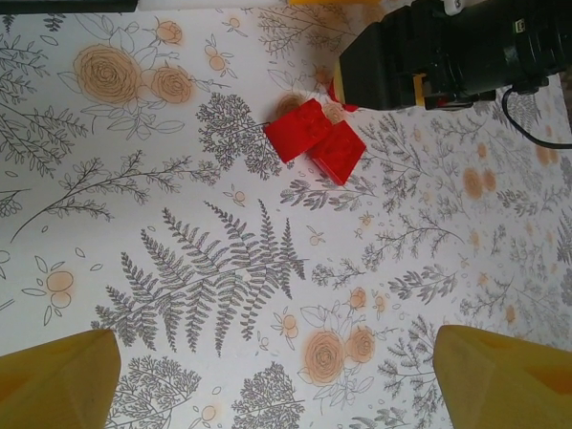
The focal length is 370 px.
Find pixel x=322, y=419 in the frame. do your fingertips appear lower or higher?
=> higher
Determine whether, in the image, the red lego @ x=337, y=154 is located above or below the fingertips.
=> above
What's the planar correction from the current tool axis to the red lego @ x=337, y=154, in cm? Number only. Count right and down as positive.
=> 5.2, 2.0
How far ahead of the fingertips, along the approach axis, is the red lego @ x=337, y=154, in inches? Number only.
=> 8.6
